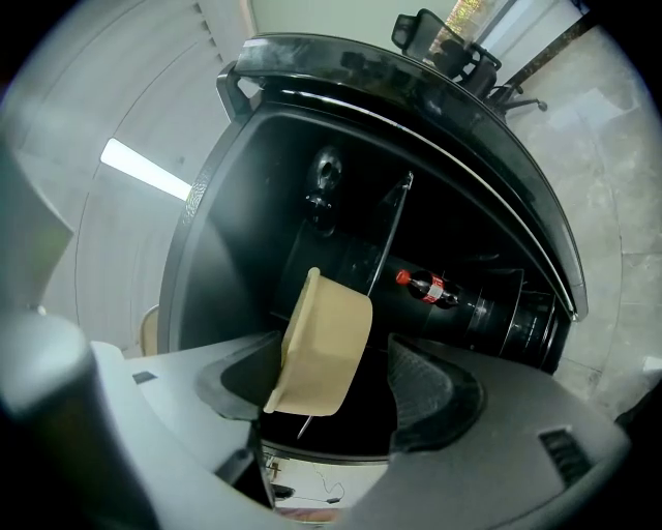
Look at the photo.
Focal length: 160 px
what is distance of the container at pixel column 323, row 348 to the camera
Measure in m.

0.082 m

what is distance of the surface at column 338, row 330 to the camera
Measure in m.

0.088 m

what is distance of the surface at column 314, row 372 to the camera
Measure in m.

0.078 m

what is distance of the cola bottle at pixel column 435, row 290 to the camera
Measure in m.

0.269 m

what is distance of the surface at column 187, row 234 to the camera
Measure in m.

0.100 m

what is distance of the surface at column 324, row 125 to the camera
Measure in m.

0.110 m

